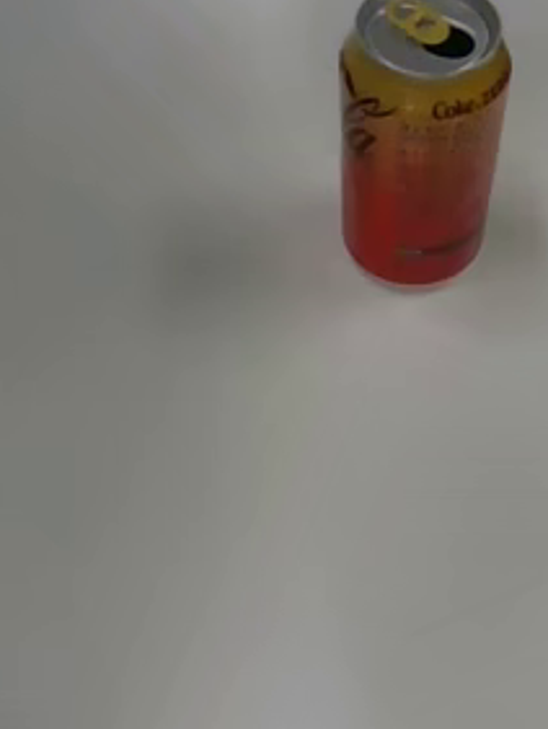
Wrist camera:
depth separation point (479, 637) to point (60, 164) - 14 cm
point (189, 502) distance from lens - 41 cm
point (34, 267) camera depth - 48 cm
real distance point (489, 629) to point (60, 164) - 30 cm
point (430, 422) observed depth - 43 cm
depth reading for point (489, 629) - 38 cm
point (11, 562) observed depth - 40 cm
